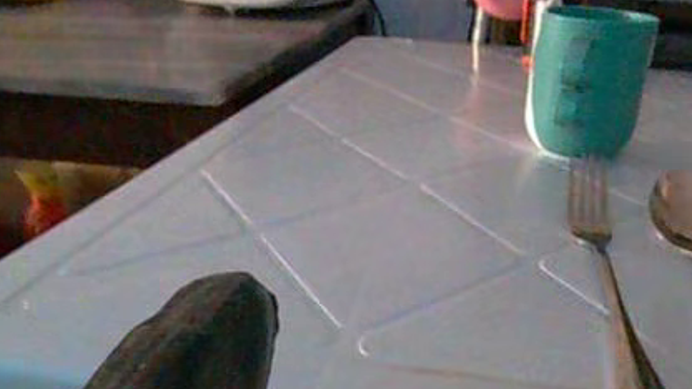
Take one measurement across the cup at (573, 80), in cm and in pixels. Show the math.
Physical span ≈ 7.2 cm
Edge pixels: (530, 74), (640, 90)
Span in the image = sqrt((640 - 530)^2 + (90 - 74)^2) = 111 px
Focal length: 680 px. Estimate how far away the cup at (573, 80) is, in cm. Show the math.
Depth = focal length * physical span / span in the image = 680 * 7.2 / 111 = 44.1 cm
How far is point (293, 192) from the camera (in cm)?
38.7
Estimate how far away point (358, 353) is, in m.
0.251
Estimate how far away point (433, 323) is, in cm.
27.1
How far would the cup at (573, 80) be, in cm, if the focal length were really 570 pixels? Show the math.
Depth = focal length * physical span / span in the image = 570 * 7.2 / 111 = 37.0 cm
